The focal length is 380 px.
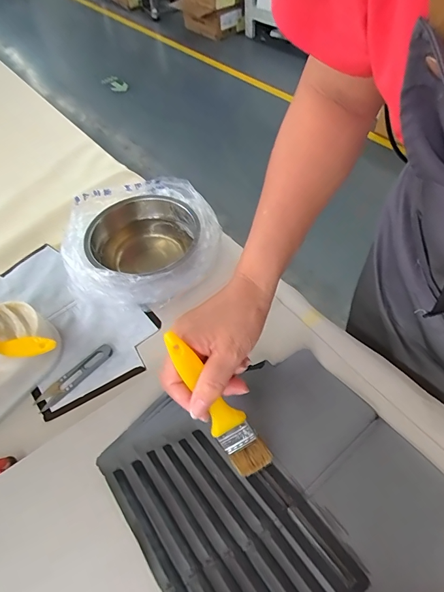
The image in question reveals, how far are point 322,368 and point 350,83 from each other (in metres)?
0.29

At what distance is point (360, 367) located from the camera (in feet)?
1.50

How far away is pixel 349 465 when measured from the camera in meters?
0.38

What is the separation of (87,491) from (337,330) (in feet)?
1.10

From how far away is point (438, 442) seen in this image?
39.3cm

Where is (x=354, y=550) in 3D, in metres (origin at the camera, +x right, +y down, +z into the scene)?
(0.119, 0.230, 0.345)

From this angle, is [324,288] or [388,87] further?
[324,288]

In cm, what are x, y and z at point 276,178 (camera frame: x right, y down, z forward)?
(5.2, -11.3, 36.7)

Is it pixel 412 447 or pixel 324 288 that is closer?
pixel 412 447

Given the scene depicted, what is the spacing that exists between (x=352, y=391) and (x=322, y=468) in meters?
0.09

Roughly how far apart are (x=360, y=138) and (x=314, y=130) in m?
0.05

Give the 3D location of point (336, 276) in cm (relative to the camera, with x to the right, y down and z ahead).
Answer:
(41.8, -7.0, 139.5)

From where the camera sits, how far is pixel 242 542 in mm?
345

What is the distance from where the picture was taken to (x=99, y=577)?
13.29 inches

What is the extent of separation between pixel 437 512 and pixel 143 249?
46.7 centimetres

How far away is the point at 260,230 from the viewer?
0.36m

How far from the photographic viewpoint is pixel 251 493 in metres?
0.37

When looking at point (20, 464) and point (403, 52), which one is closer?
point (403, 52)

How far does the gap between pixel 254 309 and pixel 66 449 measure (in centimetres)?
25.1

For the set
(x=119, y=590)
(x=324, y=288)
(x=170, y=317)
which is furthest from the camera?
(x=324, y=288)

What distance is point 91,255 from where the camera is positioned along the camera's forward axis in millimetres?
489

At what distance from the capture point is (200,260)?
0.49 metres

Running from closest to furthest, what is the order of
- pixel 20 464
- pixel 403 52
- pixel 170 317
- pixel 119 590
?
pixel 403 52 < pixel 119 590 < pixel 20 464 < pixel 170 317
